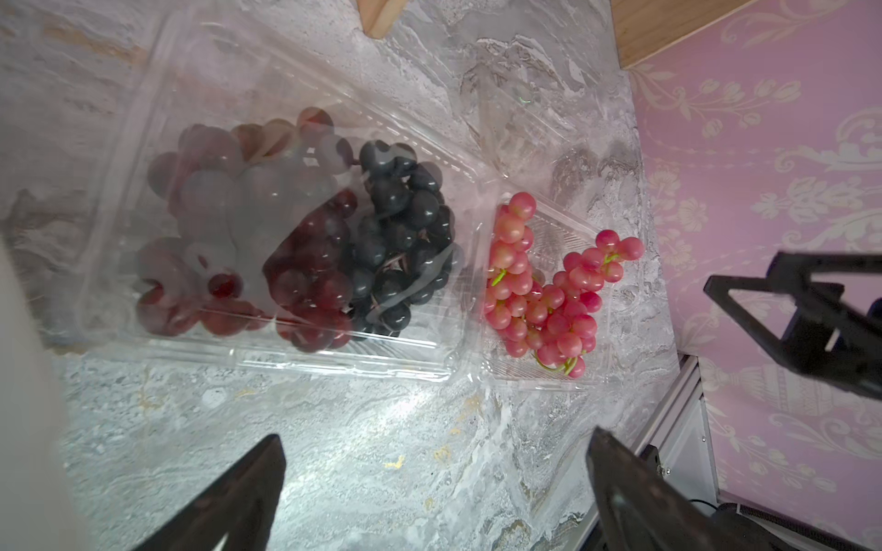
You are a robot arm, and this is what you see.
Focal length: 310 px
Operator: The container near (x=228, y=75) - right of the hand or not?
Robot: no
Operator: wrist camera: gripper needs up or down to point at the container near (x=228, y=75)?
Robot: up
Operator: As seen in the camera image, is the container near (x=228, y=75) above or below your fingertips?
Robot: above
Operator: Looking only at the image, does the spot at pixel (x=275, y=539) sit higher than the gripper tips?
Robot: no
